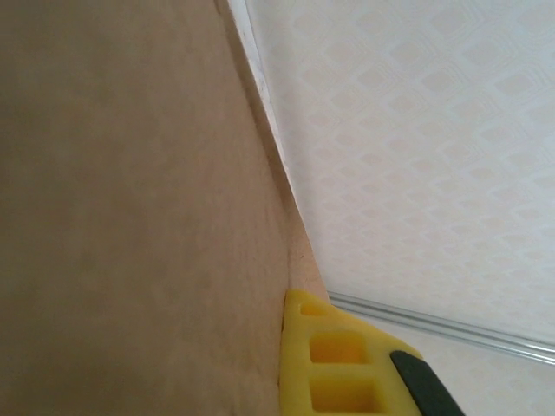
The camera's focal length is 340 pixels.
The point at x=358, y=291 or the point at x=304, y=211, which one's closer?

The point at x=304, y=211

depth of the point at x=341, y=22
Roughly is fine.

14 in

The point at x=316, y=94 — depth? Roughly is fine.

17 in

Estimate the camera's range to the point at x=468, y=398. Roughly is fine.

28 in

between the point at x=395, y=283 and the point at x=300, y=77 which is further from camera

The point at x=395, y=283

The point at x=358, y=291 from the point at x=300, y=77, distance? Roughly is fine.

23 in

